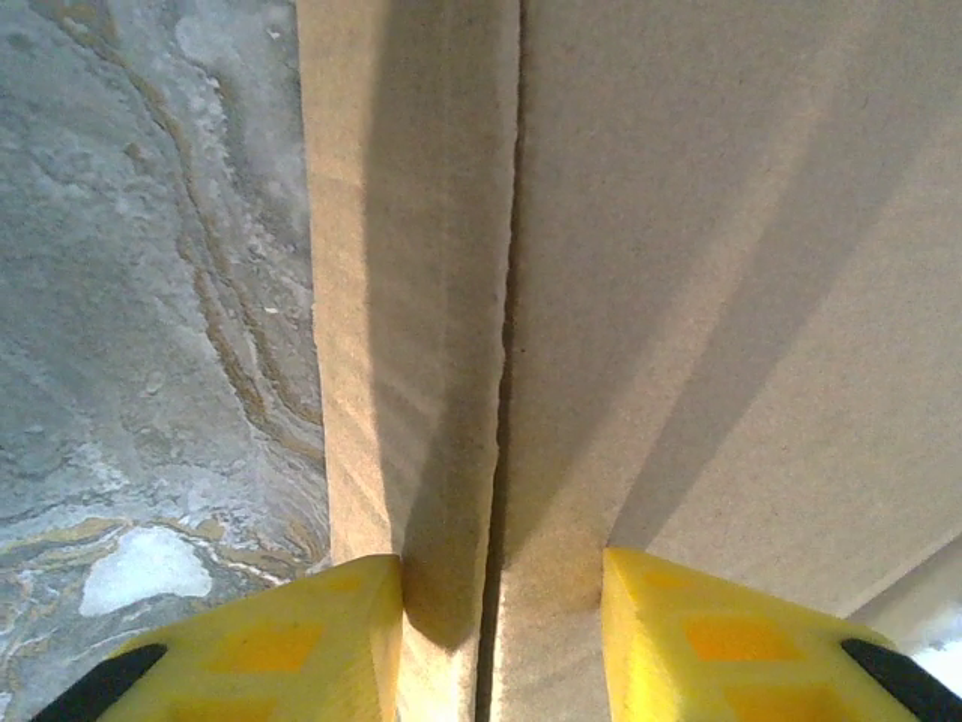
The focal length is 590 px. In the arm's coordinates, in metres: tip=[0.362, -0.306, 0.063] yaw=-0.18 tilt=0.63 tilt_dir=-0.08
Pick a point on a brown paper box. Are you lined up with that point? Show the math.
Brown paper box: at (639, 248)
Where the gripper would land if it went straight down: (496, 584)
Error right in the image ≈ 0.018 m
Error up in the image ≈ 0.051 m
Image right, in the arm's axes = (cos(yaw), sin(yaw)) = (cos(-0.18), sin(-0.18)) = (0.984, -0.179)
Image up, in the arm's axes = (-sin(yaw), cos(yaw)) = (0.179, 0.984)
Move = error right × image right + error up × image up = 0.018 × (0.984, -0.179) + 0.051 × (0.179, 0.984) = (0.027, 0.047) m
Target = tip + move = (0.362, -0.306) + (0.027, 0.047) = (0.389, -0.259) m
Length of the move = √(0.027² + 0.047²) = 0.054 m
Lined up (within 0.02 m)? 0.054 ≥ 0.02, so no
